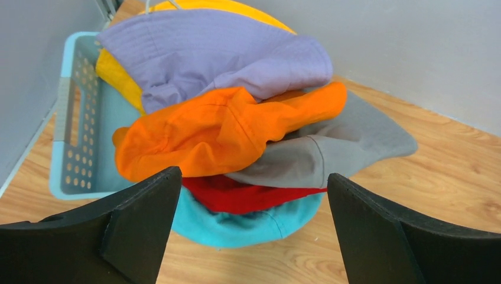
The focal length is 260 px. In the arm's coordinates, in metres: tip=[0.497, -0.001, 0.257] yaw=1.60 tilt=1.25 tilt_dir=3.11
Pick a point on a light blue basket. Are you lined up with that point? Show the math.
Light blue basket: at (85, 177)
Spot straight below the gripper: (235, 202)
Error right in the picture ≈ -0.179 m
Error up in the picture ≈ 0.035 m
Picture right, in the arm's axes = (cos(yaw), sin(yaw)) = (cos(1.60), sin(1.60)) = (-0.029, 1.000)
Picture up, in the arm's axes = (-sin(yaw), cos(yaw)) = (-1.000, -0.029)
Move = error right × picture right + error up × picture up = -0.179 × (-0.029, 1.000) + 0.035 × (-1.000, -0.029) = (-0.030, -0.180) m
Goal = tip + move = (0.497, -0.001) + (-0.030, -0.180) = (0.467, -0.181) m
Length of the move = √((-0.030)² + (-0.180)²) = 0.182 m
Lined up (within 0.02 m)? 0.182 ≥ 0.02, so no
